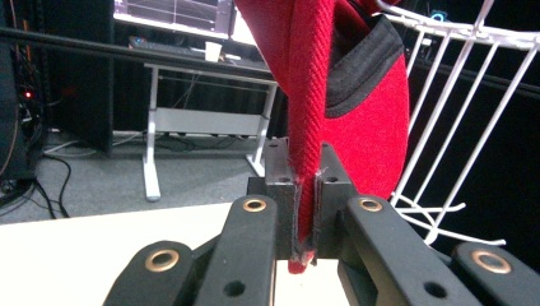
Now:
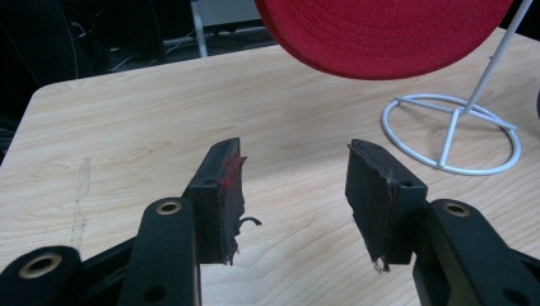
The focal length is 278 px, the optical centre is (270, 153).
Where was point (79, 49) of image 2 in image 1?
[19, 135]
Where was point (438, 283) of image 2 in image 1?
on the gripper
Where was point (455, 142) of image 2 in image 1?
out of view
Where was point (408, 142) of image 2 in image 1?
out of view
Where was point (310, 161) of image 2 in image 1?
out of view
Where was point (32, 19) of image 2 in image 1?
out of view
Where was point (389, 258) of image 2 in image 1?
on the gripper
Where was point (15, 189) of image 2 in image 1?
out of view
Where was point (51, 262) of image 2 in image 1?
on the gripper
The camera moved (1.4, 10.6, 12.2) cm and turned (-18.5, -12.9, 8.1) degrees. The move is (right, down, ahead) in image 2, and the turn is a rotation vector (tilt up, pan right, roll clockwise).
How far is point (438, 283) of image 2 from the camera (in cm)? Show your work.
In image 1: it moves with the camera, so can't triangulate
Estimated depth ≈ 6.5 cm
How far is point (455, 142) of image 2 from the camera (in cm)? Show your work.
In image 1: out of view, so can't triangulate
Estimated depth ≈ 29.1 cm
